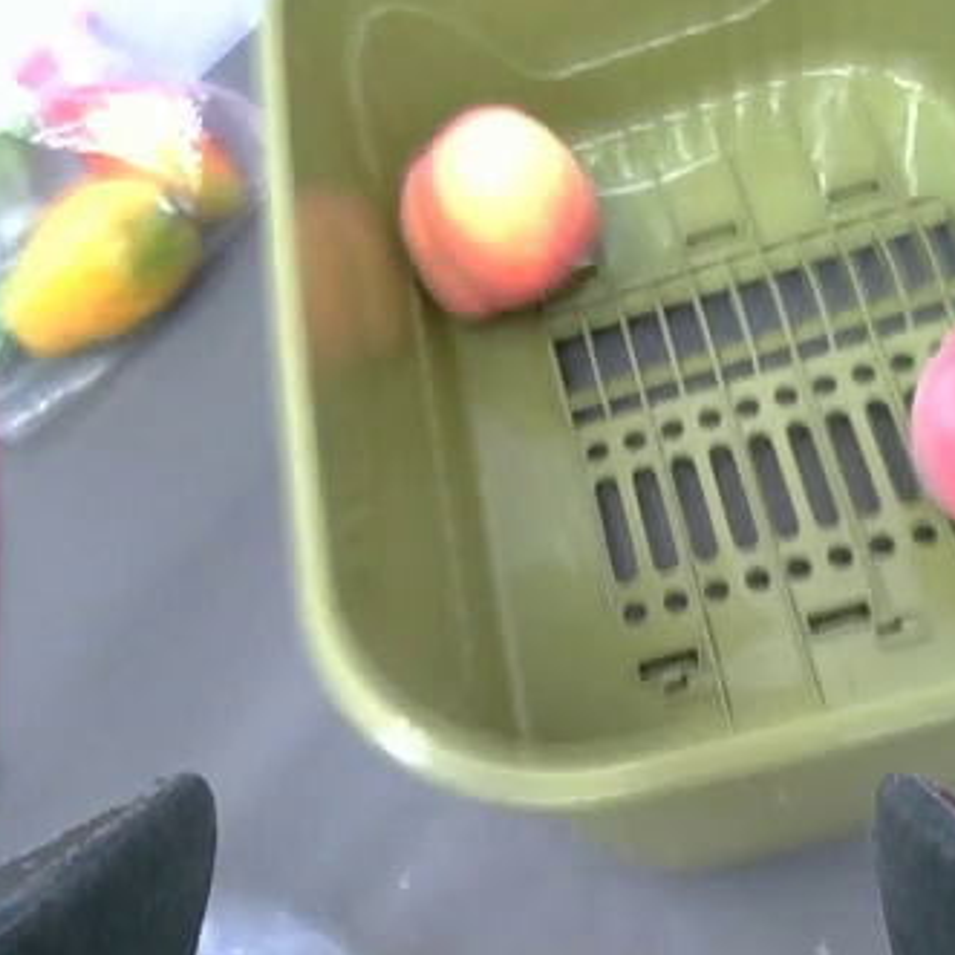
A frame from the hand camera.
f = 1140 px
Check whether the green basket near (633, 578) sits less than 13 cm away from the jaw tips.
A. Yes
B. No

B

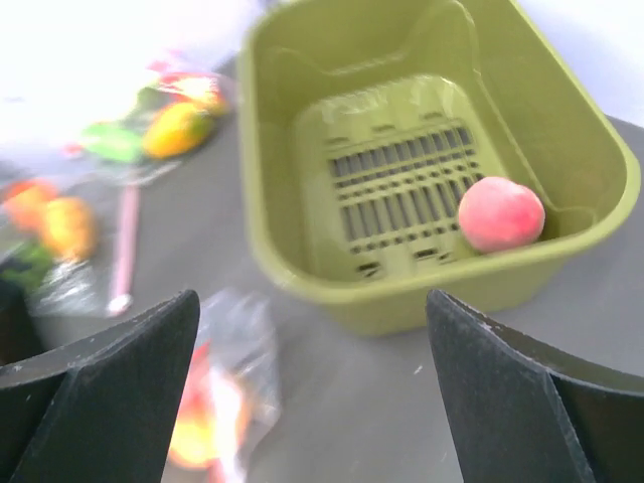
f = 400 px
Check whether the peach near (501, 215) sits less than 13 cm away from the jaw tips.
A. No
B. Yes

A

